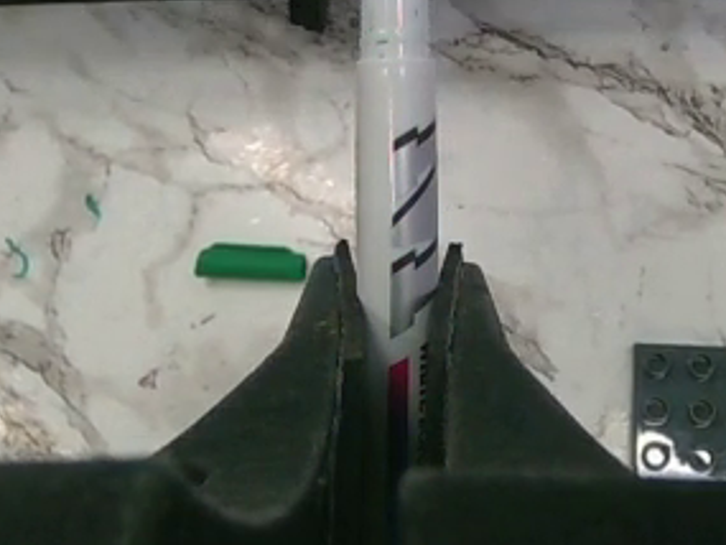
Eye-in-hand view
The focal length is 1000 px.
**Need depth of the surface at (192, 449) from the camera. Reply in plain English.**
The scene depth at the surface at (192, 449) is 8.3 cm.

**Which would the camera see as farther away: the surface at (340, 202) or the surface at (360, 179)? Reply in plain English.**
Looking at the surface at (340, 202) and the surface at (360, 179), the one further back is the surface at (340, 202).

**What is the depth value of the surface at (533, 34)? Reply in plain English.**
Seen from the camera, the surface at (533, 34) lies at a depth of 40.5 cm.

**What's the depth of the surface at (67, 286) in this frame? Reply in plain English.**
The surface at (67, 286) lies at roughly 41.3 cm from the camera.

**Could you estimate how far the surface at (630, 233) is from the camera? Reply in plain English.**
From the lens, the surface at (630, 233) is about 38.1 cm away.

**What distance is there between the surface at (340, 202) and the surface at (533, 34)? Reply in plain English.**
The real-world distance between the surface at (340, 202) and the surface at (533, 34) is approximately 10.6 cm.

**Let me know the depth of the surface at (128, 230). Reply in plain English.**
The surface at (128, 230) sits 41.4 cm from the camera.

